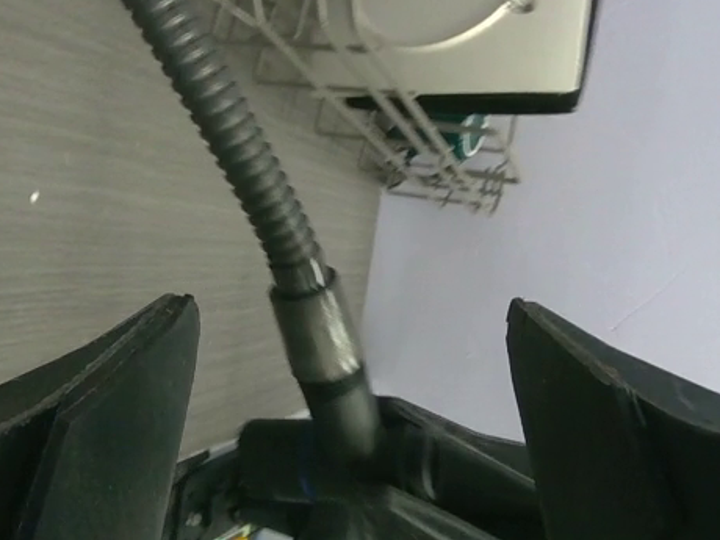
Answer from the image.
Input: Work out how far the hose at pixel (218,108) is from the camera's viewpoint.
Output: 0.128 m
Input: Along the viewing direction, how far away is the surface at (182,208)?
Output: 0.440 m
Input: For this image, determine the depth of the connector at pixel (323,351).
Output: 0.160 m
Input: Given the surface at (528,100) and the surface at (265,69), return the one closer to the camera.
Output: the surface at (528,100)
